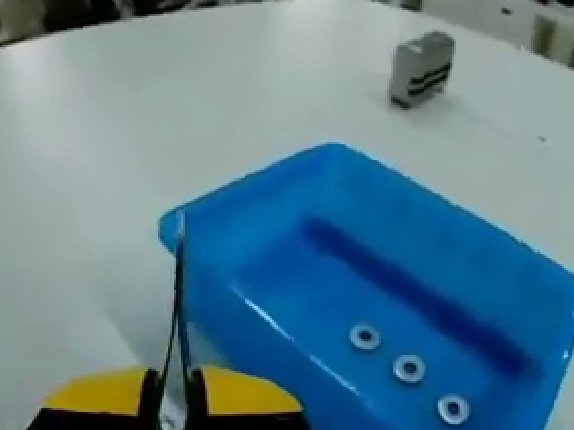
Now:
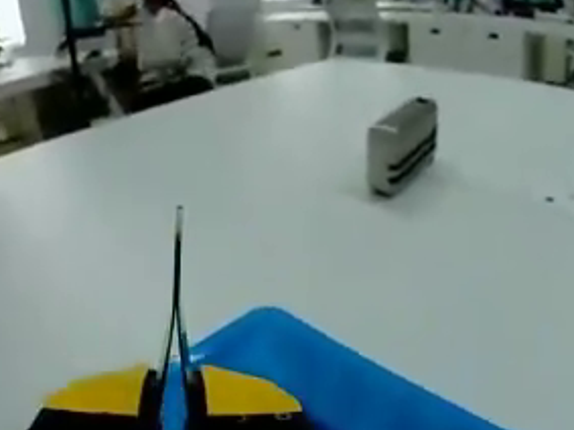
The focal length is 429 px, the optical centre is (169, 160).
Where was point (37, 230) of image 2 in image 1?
[86, 93]
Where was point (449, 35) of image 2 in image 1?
[462, 1]
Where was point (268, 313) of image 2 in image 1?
[330, 146]
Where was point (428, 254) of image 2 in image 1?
[438, 155]
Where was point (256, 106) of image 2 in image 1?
[283, 22]
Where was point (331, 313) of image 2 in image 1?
hidden
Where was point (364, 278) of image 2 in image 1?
[385, 160]
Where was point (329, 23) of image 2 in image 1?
out of view
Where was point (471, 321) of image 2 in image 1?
[473, 208]
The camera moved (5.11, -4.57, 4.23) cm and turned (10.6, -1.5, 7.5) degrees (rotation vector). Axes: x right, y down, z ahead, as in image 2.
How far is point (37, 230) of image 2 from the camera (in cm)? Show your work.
Same point in image 1: (86, 93)
Lens distortion: too large to triangulate
Estimated depth ≈ 40.6 cm
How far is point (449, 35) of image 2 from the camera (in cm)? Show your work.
Same point in image 1: (462, 1)
Lens distortion: too large to triangulate
Estimated depth ≈ 204.4 cm
